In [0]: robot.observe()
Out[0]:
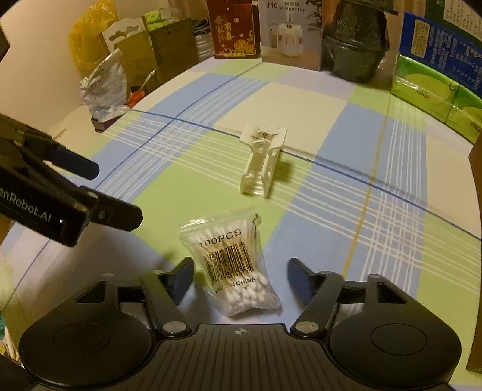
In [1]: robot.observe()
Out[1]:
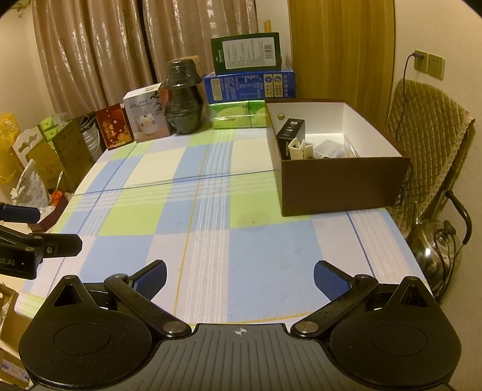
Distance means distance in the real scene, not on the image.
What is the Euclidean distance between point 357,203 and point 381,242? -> Around 0.087 metres.
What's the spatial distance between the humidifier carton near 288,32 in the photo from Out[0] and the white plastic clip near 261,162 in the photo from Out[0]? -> Around 0.348 metres.
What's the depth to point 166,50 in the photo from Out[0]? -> Around 0.858 metres.
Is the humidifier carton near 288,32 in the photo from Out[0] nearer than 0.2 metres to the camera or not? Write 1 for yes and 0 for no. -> 0
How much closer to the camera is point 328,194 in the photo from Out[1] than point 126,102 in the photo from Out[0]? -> 0.503 metres.
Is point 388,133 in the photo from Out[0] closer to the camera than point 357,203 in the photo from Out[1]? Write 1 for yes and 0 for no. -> 1
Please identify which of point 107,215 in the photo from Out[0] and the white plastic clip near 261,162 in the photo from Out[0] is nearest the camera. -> Point 107,215 in the photo from Out[0].
